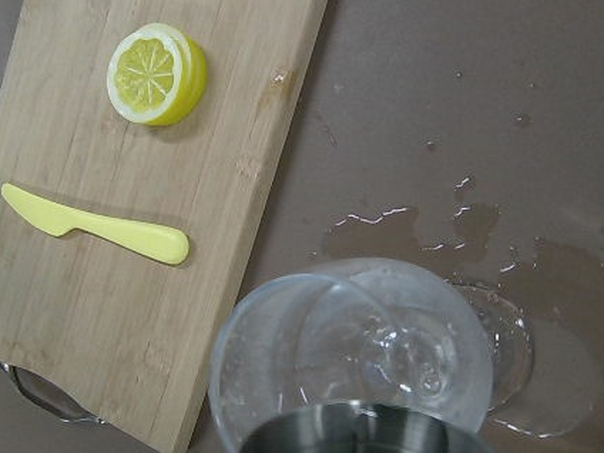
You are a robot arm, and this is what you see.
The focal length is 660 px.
**I want to know how far the surface at (x=235, y=375) is from the surface at (x=469, y=326). Answer in m. A rough figure will do.**
0.08 metres

**I'm trying to figure out how much farther back the surface at (x=4, y=10) is than the surface at (x=523, y=108). Any idea? Answer in m. A rough figure will do.**
0.18 metres

**Where along the depth axis is the surface at (x=235, y=128), counting from the camera? Answer in m. A rough figure will do.**
0.41 metres

**does the camera sit more than 0.14 metres from the surface at (x=469, y=326)
Reply YES or NO.**
YES

**Work out whether the surface at (x=50, y=2) or the surface at (x=235, y=375) is the more distant one.**
the surface at (x=50, y=2)

